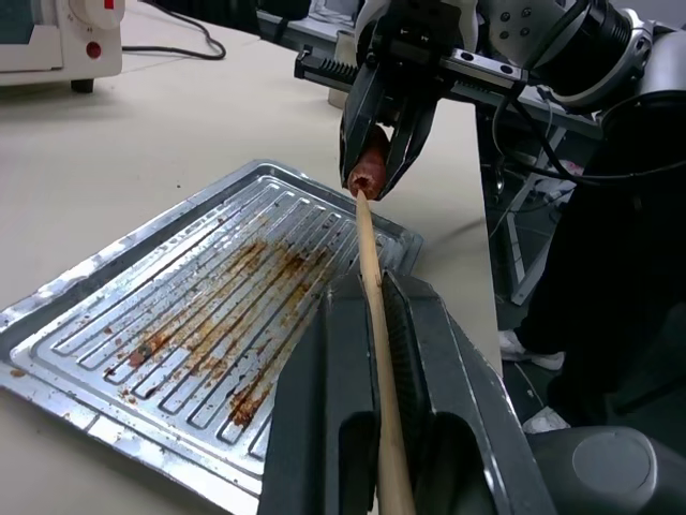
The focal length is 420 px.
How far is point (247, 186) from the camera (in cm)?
30.4
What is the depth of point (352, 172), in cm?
17.6
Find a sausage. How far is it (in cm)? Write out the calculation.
Location: (368, 176)
Endpoints: (360, 158), (385, 171)
Span in pixels = sqrt((385 - 360)**2 + (171 - 158)**2) = 28 px
Actual span ~ 1.2 cm
Distance from the camera = focal length * actual span / span in pixels = 420 * 1.2 / 28 = 18.0 cm
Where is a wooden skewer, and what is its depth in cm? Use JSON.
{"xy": [393, 490], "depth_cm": 6.3}
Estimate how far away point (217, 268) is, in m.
0.23
